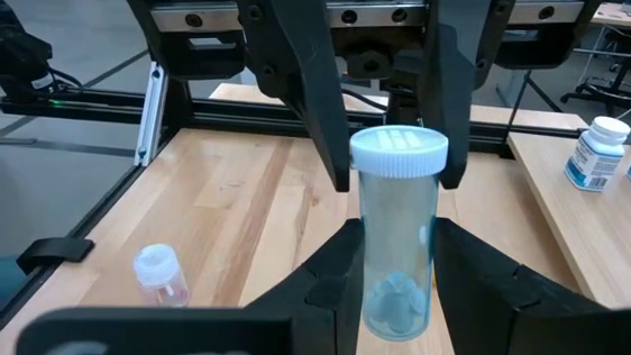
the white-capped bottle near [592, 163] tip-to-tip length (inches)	3.5
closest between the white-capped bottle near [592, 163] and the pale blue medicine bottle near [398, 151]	pale blue medicine bottle
